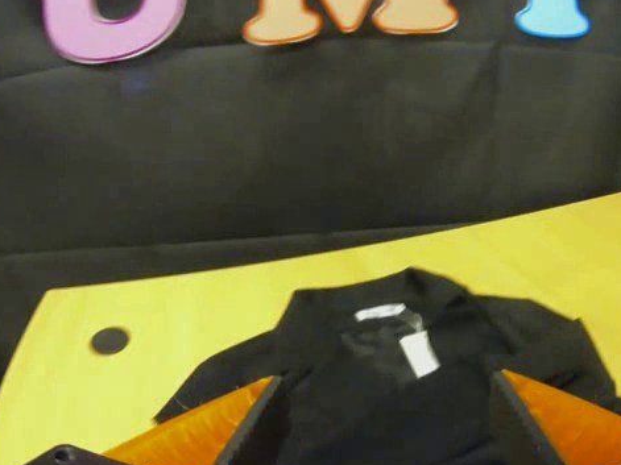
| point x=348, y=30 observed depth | 55cm. |
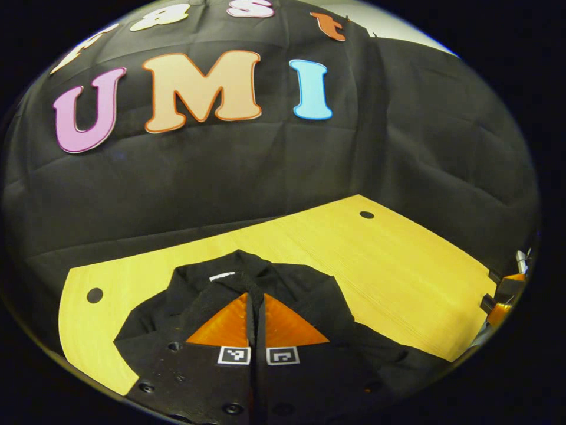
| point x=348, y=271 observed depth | 37cm. |
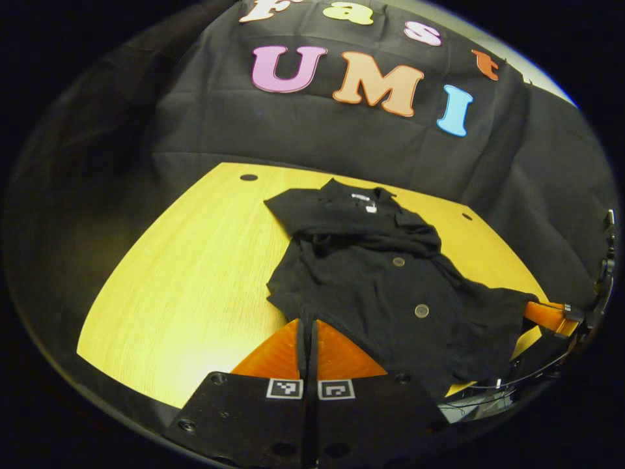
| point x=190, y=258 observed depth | 27cm. |
